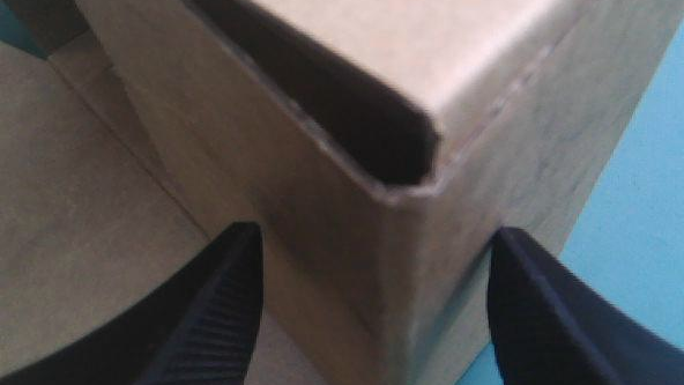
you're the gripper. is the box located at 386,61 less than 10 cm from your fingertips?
yep
